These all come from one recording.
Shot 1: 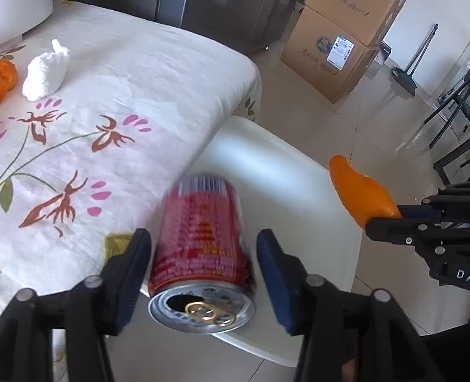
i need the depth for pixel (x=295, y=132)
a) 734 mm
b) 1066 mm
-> a)
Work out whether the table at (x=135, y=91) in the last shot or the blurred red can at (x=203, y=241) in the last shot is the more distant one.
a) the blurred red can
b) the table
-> b)
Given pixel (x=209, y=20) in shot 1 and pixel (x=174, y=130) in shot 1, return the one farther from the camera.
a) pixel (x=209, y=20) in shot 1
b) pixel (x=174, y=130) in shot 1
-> a)
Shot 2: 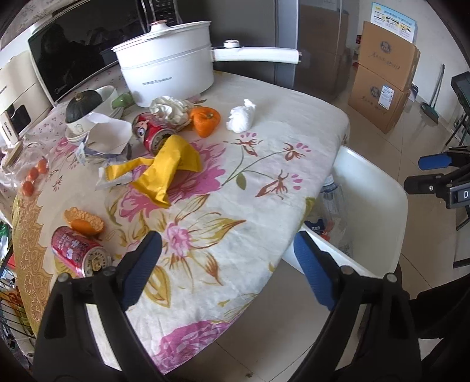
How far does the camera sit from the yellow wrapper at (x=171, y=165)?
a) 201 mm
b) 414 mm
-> a)
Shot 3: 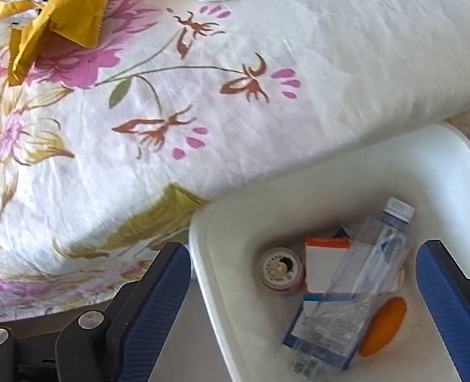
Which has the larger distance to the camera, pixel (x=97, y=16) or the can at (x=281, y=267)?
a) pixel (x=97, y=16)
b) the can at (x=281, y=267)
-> b)
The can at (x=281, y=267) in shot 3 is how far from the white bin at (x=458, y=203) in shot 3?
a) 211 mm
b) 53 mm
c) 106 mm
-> a)
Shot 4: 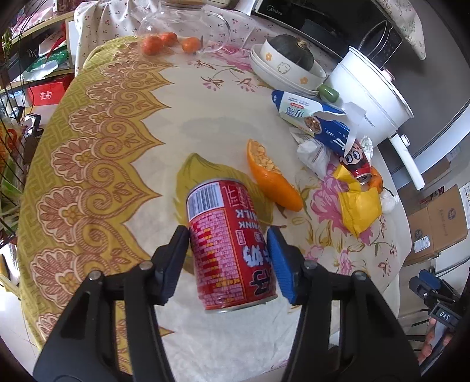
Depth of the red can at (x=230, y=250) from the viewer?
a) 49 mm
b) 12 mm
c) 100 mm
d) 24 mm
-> c)
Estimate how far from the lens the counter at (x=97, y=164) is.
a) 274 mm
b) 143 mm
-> b)
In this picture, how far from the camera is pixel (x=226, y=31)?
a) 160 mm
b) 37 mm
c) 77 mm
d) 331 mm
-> d)
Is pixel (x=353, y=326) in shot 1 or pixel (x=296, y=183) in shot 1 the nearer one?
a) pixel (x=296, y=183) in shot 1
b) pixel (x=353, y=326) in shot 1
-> b)
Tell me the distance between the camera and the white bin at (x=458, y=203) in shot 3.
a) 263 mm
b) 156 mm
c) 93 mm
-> a)
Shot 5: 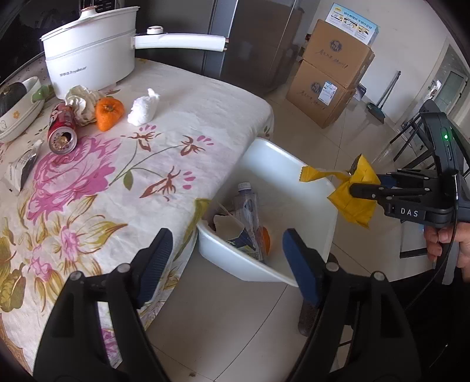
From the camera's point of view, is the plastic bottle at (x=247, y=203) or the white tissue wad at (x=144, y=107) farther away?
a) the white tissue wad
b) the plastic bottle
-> b)
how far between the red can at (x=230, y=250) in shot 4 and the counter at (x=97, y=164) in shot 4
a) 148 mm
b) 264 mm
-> a)
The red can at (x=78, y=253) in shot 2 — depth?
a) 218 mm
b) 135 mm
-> b)
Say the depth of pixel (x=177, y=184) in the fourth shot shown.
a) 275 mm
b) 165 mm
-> b)
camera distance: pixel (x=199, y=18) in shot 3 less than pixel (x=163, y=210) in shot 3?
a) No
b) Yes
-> a)
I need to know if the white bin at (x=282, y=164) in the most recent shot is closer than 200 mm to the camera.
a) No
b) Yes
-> a)
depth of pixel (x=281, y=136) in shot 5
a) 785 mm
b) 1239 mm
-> a)
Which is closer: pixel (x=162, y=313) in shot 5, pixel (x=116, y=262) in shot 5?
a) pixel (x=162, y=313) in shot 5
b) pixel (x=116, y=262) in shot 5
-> b)
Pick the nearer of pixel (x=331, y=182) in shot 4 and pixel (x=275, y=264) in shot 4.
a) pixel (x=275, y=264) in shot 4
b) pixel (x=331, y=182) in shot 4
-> a)
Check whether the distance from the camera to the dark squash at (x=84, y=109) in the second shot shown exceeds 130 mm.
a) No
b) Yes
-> b)
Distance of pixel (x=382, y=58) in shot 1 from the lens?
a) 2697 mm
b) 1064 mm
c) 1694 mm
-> c)
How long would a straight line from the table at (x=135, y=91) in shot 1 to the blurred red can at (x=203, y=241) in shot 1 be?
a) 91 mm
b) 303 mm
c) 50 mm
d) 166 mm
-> d)
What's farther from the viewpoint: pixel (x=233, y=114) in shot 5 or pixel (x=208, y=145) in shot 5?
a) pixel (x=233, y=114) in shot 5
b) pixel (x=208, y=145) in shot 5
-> a)
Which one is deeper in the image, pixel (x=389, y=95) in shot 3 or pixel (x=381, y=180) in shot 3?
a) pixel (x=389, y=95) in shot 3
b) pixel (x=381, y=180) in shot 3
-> b)
